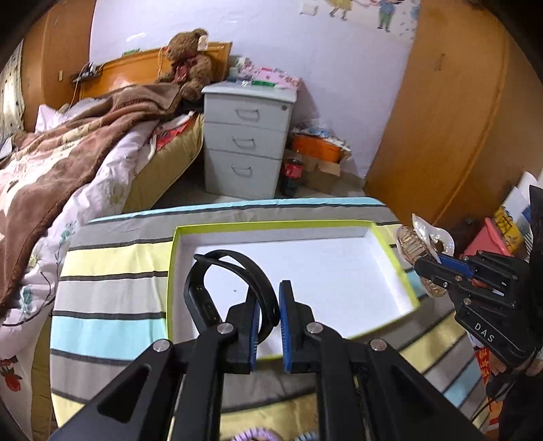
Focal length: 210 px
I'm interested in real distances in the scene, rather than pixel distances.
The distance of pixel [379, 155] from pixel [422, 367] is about 131.0 cm.
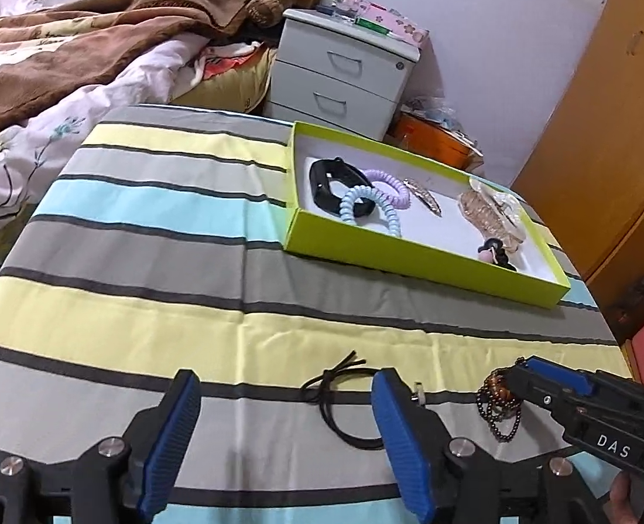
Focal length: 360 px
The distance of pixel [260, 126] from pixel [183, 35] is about 57.2 cm.
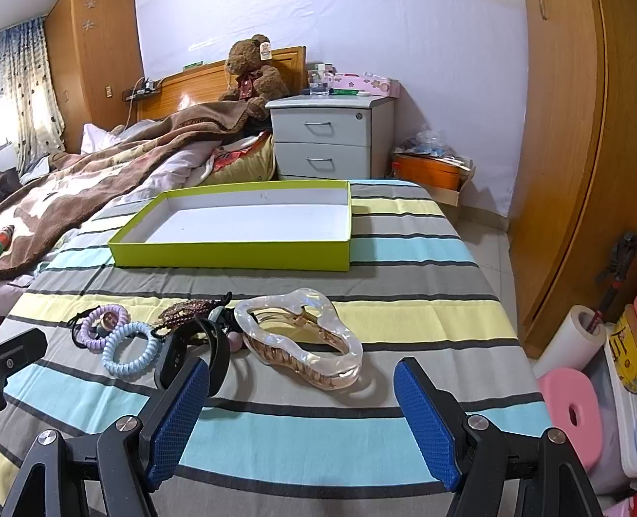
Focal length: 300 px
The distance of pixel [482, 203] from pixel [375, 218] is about 123.6 cm.
